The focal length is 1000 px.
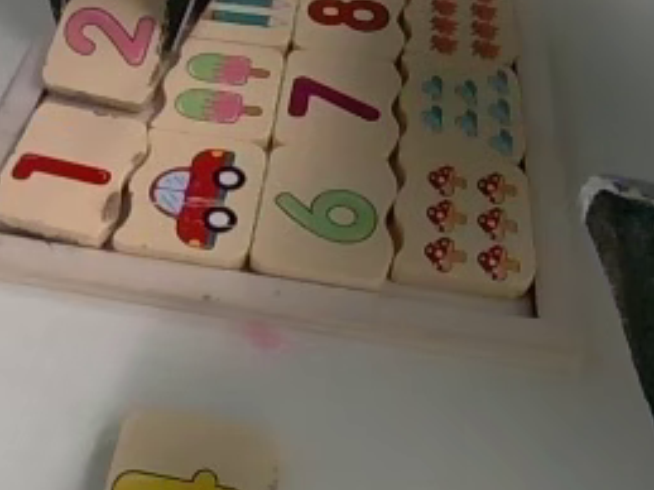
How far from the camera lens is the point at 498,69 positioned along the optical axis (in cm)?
25.0

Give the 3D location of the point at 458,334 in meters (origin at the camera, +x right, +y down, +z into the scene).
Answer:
(0.024, 0.016, 0.198)

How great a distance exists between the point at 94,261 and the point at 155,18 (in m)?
0.069

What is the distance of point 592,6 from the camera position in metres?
0.281

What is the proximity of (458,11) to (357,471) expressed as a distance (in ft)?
0.448

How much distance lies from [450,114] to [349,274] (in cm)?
5.6

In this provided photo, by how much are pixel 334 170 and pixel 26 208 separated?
67 mm

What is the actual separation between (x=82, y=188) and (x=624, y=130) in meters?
0.129

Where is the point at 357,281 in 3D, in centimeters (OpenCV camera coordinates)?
(0.6, 0.7, 20.0)

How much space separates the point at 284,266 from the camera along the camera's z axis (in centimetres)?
19.9

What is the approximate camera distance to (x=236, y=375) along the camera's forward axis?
0.610 feet

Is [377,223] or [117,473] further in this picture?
[377,223]

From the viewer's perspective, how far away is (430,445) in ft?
0.596

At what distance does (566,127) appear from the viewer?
244 millimetres

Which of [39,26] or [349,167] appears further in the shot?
[39,26]

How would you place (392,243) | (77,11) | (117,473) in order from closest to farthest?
(117,473) → (392,243) → (77,11)

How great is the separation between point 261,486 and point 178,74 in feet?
0.347

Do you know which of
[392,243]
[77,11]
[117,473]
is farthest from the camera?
[77,11]

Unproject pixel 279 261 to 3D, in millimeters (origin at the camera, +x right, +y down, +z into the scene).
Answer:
(-10, 3, 199)

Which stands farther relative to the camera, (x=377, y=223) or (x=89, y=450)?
(x=377, y=223)

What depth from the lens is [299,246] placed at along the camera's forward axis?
0.203m

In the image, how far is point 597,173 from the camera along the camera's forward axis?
9.21 inches

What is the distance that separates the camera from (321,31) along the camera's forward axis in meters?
0.252
